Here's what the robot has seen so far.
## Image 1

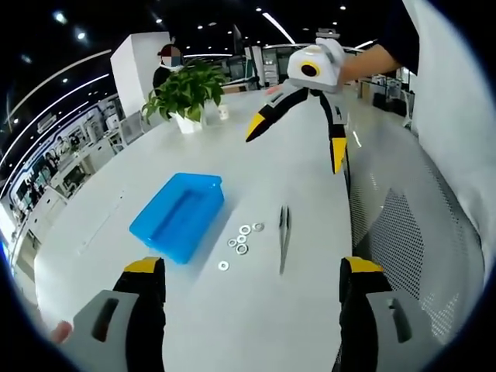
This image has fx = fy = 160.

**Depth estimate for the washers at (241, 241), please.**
249 millimeters

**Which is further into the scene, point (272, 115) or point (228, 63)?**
Point (228, 63)

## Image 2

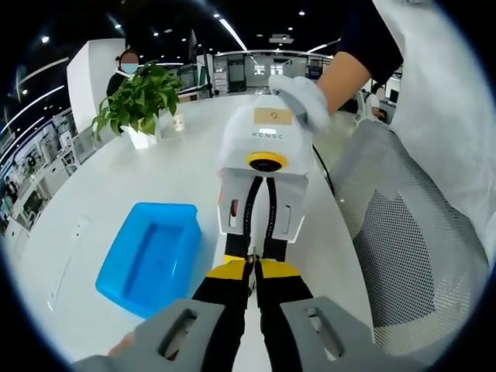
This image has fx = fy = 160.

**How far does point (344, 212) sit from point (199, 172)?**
342 millimeters

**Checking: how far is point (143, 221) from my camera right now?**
237 millimeters

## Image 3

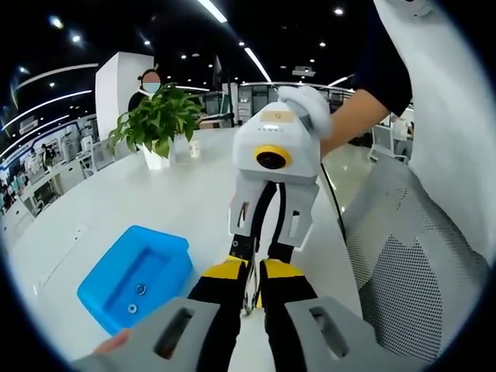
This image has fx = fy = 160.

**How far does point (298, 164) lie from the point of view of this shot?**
125 millimeters

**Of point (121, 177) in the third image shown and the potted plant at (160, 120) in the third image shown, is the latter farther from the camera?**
No

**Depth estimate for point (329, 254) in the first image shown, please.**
206 millimeters

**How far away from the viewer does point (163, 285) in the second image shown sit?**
172 millimeters

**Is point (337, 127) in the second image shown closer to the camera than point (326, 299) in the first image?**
No

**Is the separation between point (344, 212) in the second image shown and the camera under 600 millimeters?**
Yes

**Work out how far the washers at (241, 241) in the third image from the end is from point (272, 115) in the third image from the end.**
207 millimeters

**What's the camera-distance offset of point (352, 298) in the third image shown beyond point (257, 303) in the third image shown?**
23 millimeters

